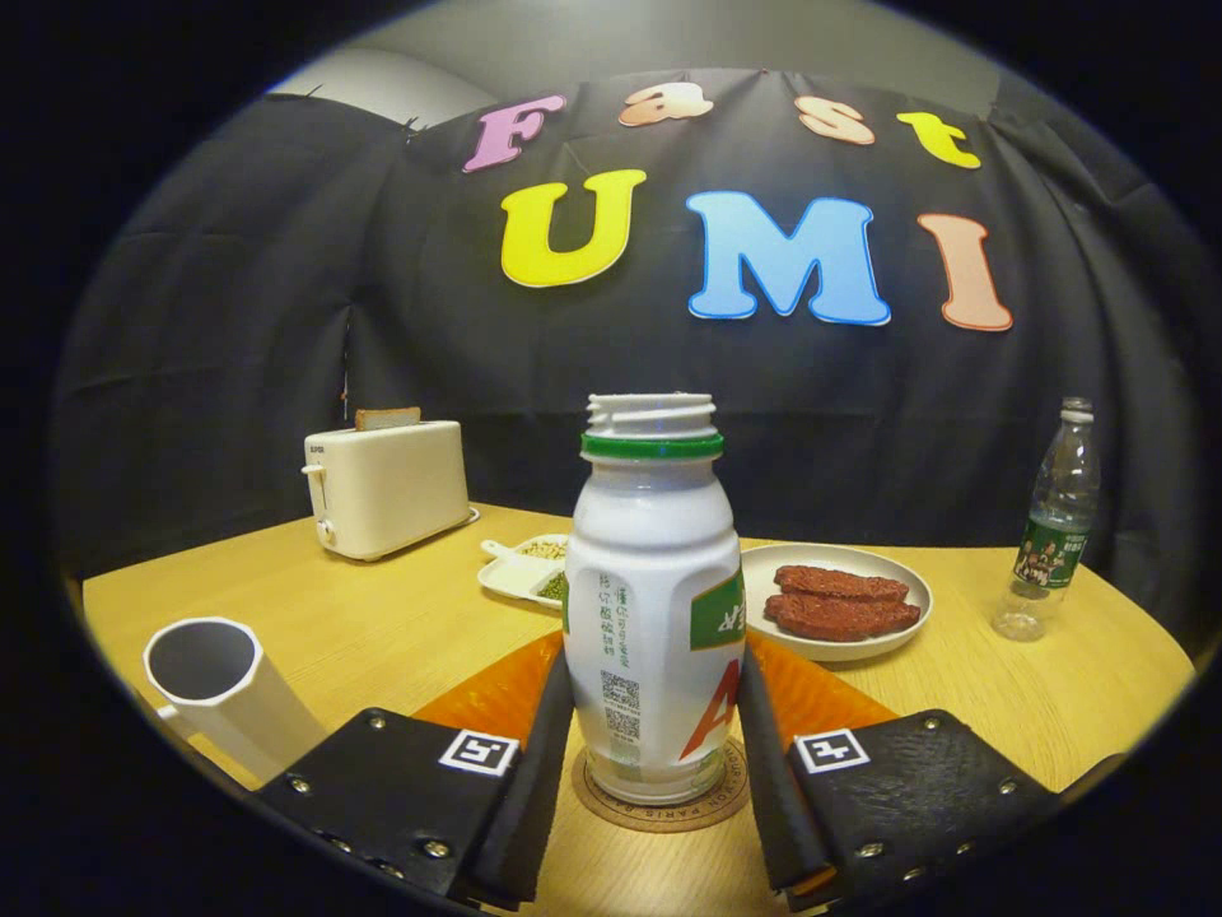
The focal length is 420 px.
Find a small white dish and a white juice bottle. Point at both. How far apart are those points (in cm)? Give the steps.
Small white dish: at (525, 569), depth ≈ 37.2 cm
White juice bottle: at (651, 599), depth ≈ 9.3 cm
Difference in the image plane ≈ 14.4 cm
Depth difference = 37.2 − 9.3 = 27.9 cm
Straight-line distance = √(difference in the image plane² + depth difference²) = √(14.4² + 27.9²) = 31.4 cm
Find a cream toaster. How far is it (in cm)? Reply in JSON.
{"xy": [385, 487], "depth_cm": 44.3}
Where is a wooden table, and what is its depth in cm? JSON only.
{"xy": [371, 623], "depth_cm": 27.4}
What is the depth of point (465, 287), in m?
0.733
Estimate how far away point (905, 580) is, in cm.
29.0
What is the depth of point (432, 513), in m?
0.514
